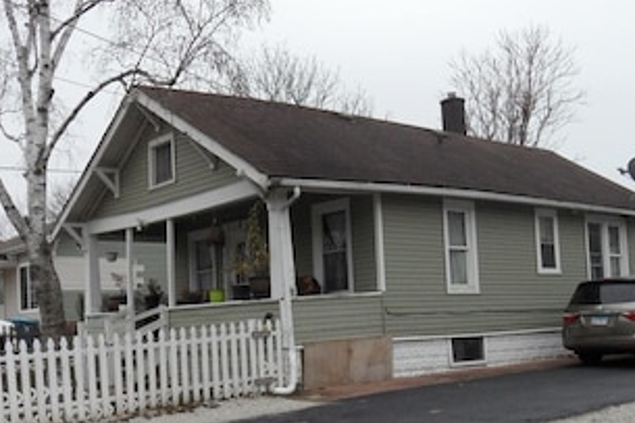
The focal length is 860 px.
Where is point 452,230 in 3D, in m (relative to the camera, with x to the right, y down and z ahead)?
(2.63, 0.37, 16.68)

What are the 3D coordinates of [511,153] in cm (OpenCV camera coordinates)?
(495, -147, 2210)

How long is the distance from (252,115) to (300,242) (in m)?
2.80

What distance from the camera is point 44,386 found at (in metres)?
10.9

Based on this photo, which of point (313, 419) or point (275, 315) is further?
point (275, 315)

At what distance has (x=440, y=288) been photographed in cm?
1610

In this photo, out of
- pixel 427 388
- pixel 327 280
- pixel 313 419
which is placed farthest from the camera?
pixel 327 280

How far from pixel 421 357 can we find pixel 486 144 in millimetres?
8053

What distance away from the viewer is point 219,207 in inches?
642

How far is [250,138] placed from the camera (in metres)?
15.4

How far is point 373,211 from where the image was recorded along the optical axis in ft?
49.9

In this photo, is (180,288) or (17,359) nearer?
(17,359)

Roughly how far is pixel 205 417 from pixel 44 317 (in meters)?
7.65

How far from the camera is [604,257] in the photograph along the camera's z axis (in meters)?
20.5

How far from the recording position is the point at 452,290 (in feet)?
53.5

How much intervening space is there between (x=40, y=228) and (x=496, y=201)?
9.42 meters

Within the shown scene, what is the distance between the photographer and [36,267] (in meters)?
18.0

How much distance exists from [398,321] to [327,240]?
6.97 ft

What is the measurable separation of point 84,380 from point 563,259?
38.7 feet

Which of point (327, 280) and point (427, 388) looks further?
point (327, 280)

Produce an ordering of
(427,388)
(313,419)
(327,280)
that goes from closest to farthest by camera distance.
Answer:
(313,419)
(427,388)
(327,280)

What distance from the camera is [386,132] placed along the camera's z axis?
63.2 ft

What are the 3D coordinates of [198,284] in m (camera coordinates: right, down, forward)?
(-2.75, 1.70, 19.83)
